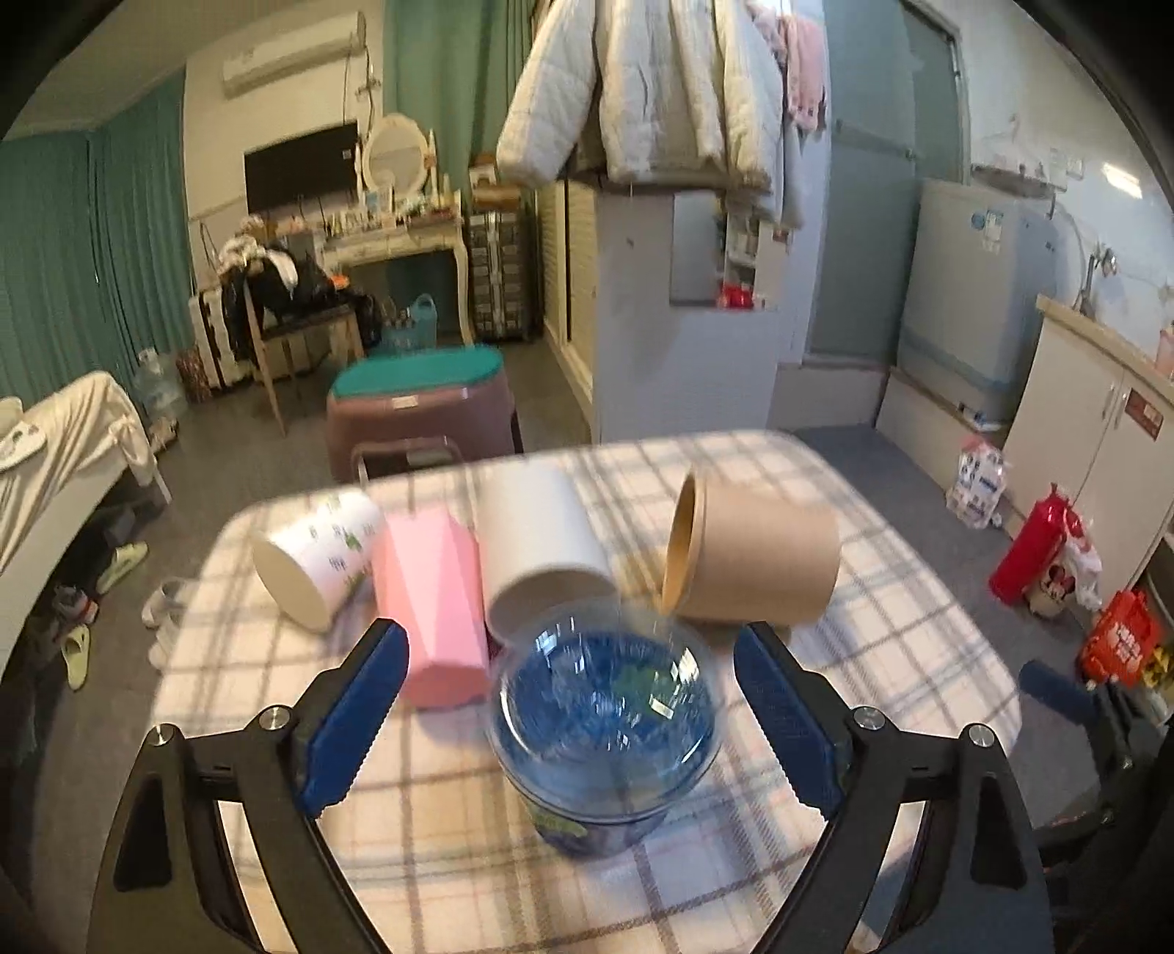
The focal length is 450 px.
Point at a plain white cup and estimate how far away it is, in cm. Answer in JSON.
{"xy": [544, 558], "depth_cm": 21.6}
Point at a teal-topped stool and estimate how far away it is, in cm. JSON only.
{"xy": [446, 398], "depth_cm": 67.4}
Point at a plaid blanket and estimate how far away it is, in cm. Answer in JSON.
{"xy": [434, 842], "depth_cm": 15.9}
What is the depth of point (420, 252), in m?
1.89
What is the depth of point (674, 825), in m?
0.17
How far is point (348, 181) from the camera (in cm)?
182.1
